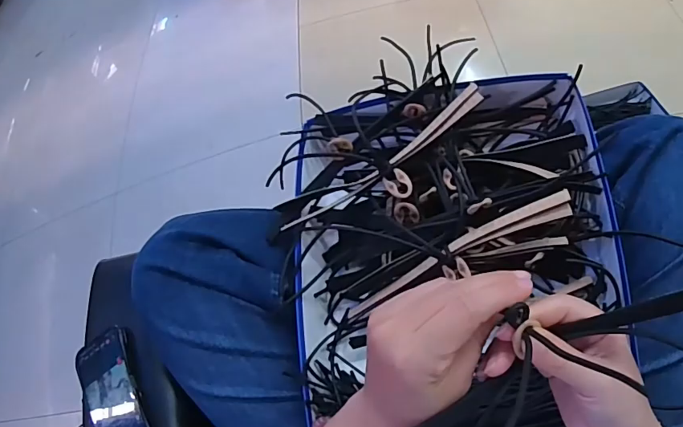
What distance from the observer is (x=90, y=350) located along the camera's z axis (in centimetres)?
48.0

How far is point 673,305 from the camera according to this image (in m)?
0.221

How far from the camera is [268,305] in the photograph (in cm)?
42.1

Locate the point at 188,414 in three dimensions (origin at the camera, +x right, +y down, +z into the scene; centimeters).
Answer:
(-16.8, 19.7, 46.3)

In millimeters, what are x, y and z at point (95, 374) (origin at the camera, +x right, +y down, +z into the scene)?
(-275, 159, 466)

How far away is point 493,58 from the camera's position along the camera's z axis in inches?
46.93

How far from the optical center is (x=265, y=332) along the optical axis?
1.378ft

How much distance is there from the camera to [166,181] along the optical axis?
4.262 feet

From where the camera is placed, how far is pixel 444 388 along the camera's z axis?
0.254 meters

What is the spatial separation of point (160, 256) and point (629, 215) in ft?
1.353

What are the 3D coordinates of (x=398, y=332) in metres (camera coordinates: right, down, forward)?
(0.029, 0.062, 0.251)

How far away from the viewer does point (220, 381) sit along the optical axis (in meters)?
0.415

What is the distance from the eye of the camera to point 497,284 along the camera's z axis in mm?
257
